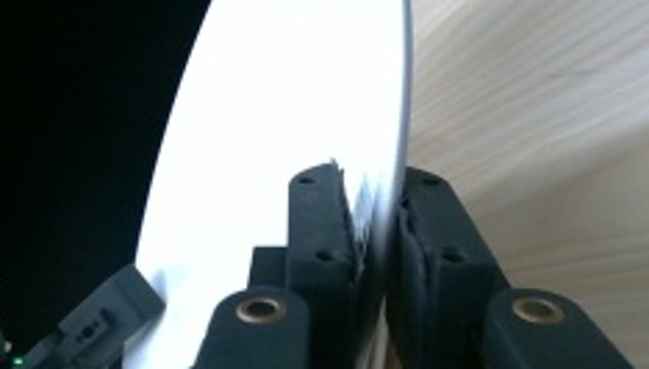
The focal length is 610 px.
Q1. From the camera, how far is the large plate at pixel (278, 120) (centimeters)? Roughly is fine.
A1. 22

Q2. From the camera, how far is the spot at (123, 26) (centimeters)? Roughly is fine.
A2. 126

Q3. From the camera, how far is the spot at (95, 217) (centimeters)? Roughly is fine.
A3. 113

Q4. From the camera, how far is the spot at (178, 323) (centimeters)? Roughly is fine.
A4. 24

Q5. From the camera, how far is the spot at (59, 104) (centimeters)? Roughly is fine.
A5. 114

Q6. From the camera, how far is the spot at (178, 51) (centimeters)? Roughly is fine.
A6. 132

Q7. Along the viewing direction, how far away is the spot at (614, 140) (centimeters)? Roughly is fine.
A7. 21

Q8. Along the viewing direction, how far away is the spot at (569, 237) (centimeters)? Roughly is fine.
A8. 21

